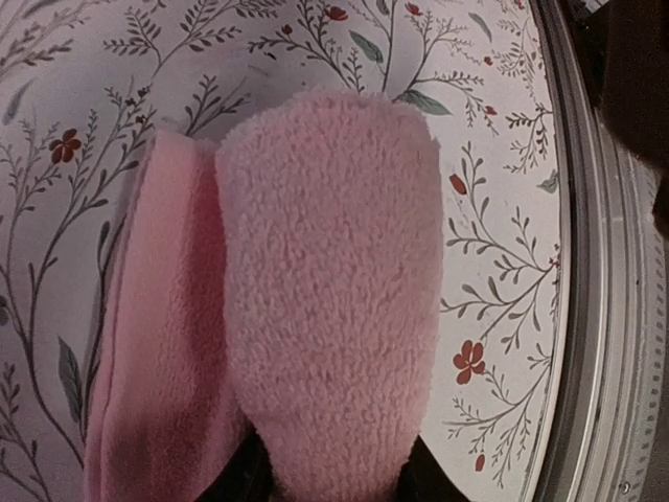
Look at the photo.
Out of the pink towel near (325, 303) and the point at (582, 196), closest to the camera is the pink towel near (325, 303).
Between the point at (397, 419) and the point at (515, 357), the one closer to the camera is the point at (397, 419).
The point at (140, 238) and the point at (639, 272) differ in depth, and the closer of them is the point at (140, 238).
Weighing the point at (507, 371) against the point at (182, 449) for camera distance, the nearer is the point at (182, 449).
